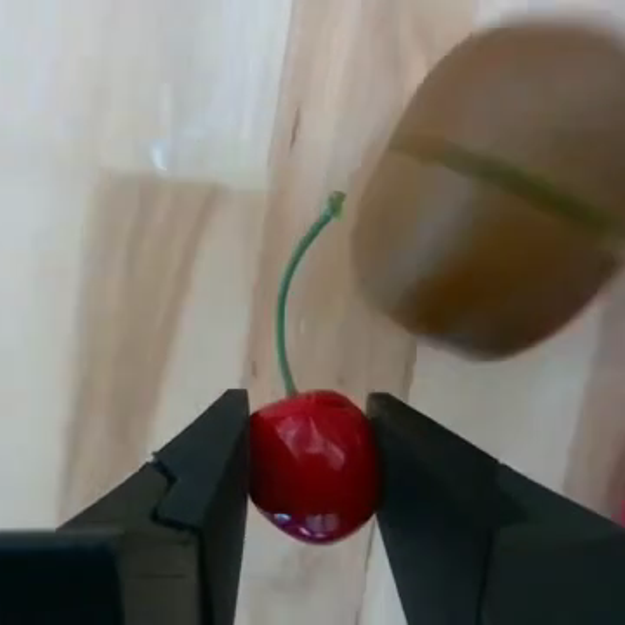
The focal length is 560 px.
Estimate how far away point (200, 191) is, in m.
0.138
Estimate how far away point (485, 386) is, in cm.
14.4
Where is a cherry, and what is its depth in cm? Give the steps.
Position in the image: (313, 450)
Edge pixels: (312, 391), (316, 542)
Apparent size = √((316 − 312)² + (542 − 391)²) = 151 px
Real size ≈ 2.5 cm
Depth = focal length × real size / apparent size = 560 × 2.5 / 151 = 9.3 cm
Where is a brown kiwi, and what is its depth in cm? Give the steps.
Position in the image: (502, 198)
Edge pixels: (401, 117), (624, 247)
Apparent size = √((624 − 401)² + (247 − 117)²) = 258 px
Real size ≈ 4.8 cm
Depth = focal length × real size / apparent size = 560 × 4.8 / 258 = 10.4 cm
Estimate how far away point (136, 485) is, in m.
0.068
